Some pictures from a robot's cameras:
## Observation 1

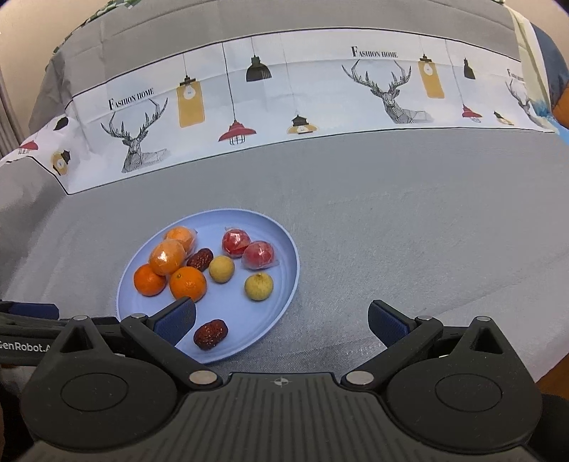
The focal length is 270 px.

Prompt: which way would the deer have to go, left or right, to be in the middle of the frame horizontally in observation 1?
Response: left

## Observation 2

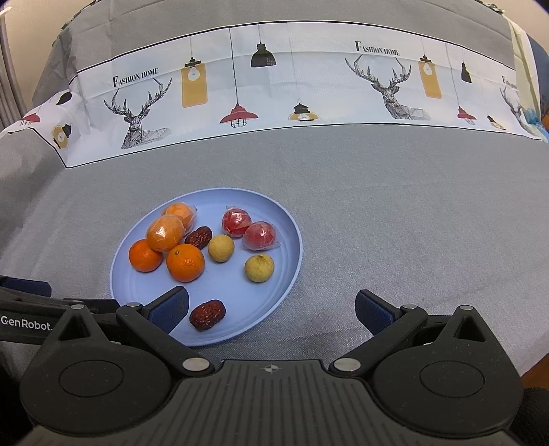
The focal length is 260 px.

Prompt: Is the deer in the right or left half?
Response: right

